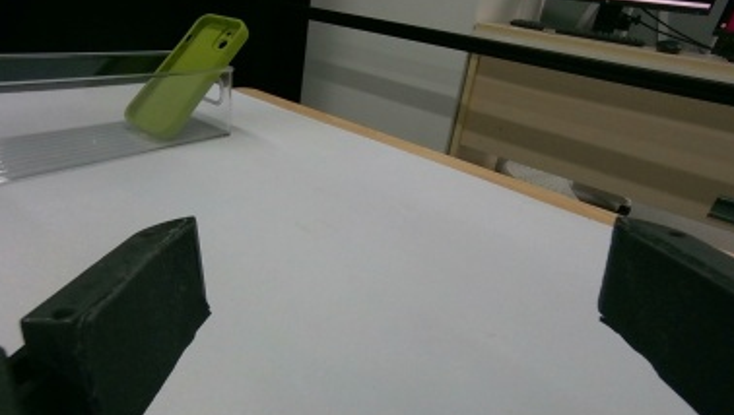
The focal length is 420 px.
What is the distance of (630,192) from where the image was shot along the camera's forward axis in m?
1.307

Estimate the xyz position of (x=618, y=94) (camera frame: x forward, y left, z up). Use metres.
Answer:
(1.231, -0.737, 0.333)

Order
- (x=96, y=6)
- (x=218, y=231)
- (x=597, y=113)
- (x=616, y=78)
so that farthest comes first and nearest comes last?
(x=597, y=113) → (x=96, y=6) → (x=616, y=78) → (x=218, y=231)

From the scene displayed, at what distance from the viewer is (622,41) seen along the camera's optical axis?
137.7 cm

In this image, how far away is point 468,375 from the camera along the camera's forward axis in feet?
0.694

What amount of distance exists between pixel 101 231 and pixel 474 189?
0.319 meters

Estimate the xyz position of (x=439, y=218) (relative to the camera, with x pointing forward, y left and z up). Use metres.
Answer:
(0.360, -0.062, -0.009)

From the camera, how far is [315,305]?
242 millimetres

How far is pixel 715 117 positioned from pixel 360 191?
47.27 inches

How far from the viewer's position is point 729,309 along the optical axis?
0.063 metres

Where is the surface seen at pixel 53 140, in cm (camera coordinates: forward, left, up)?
(33.7, 25.4, 5.4)

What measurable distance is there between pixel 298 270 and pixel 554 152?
133.0 cm

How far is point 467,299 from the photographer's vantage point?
26.7 centimetres

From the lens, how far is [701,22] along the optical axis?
1623 millimetres

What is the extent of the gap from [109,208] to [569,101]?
4.411 ft

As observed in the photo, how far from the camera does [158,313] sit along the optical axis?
0.074m

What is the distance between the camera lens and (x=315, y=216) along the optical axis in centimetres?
33.4

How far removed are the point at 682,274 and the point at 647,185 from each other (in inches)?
56.68

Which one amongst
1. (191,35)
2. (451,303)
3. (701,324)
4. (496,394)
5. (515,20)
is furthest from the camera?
(515,20)

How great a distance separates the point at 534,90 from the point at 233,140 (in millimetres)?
1179

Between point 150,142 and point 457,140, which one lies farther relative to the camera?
point 457,140

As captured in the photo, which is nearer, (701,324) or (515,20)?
(701,324)

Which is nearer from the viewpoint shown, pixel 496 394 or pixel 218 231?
pixel 496 394
